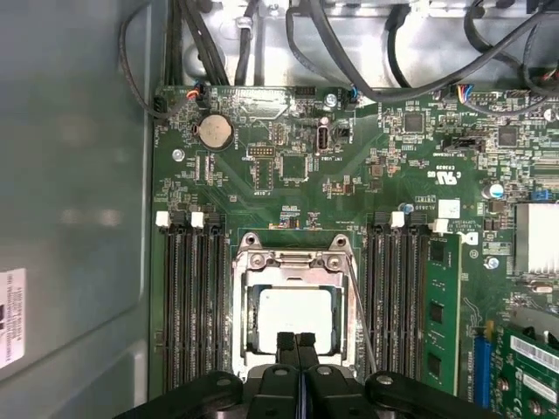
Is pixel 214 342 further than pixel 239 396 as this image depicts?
Yes

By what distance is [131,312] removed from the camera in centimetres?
19.6

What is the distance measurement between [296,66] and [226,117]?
0.061 meters

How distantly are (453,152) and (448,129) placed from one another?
1.4cm

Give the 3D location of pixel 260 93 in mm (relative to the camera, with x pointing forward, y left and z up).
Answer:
(216, 10, 75)

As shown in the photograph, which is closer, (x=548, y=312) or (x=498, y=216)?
(x=548, y=312)

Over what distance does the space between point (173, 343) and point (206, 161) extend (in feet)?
0.376

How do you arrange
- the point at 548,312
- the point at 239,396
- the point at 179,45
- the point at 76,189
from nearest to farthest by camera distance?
the point at 239,396 → the point at 76,189 → the point at 548,312 → the point at 179,45

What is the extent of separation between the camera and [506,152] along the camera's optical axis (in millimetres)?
212

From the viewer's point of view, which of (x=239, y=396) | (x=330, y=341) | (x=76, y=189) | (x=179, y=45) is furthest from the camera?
(x=179, y=45)

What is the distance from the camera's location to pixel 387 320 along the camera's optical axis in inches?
8.29

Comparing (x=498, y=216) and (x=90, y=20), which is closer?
(x=90, y=20)

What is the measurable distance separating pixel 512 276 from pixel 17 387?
25.1 centimetres

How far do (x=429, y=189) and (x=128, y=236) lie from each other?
0.590 feet

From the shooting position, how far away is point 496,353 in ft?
0.638

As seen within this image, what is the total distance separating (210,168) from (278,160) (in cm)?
4.2

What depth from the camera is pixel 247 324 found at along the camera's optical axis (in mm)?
211

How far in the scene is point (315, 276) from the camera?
20.7 centimetres

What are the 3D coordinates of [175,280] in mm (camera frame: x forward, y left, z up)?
(215, 63, -42)

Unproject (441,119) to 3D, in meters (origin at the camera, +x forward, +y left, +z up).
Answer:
(0.213, -0.102, 0.058)

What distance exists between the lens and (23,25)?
0.110 metres

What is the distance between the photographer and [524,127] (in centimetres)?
21.2

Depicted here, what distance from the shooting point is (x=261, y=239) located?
8.46 inches
